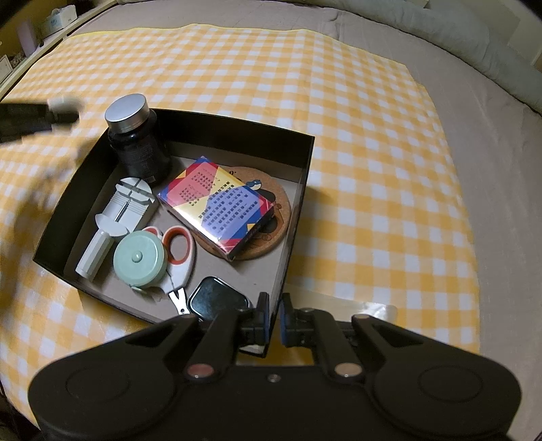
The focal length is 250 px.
Input: Need the closer of the point at x=169, y=311 and the point at x=387, y=282 to the camera. Answer in JSON.
Output: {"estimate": "point at x=169, y=311"}
Input: What's the straight distance from the point at x=169, y=311 over to the point at x=267, y=59, in cm? No need to be exact. Answer in JSON.
Output: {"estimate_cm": 40}
Input: Which is the more distant of the point at x=146, y=405 and the point at x=212, y=184? Answer in JSON.
Output: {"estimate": "point at x=212, y=184"}
Input: Identify whichever of the point at x=228, y=339 and the point at x=267, y=59 lies farther from the camera. Answer in JSON.
Output: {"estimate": "point at x=267, y=59"}
Input: Find the depth of the point at x=391, y=191. (Unit: cm) No need to be exact. Answer in JSON.
Output: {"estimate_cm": 26}
Input: Distance from the point at x=387, y=282 to the point at x=228, y=339, in cm? No need to be exact. Answer in JSON.
Output: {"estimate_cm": 19}
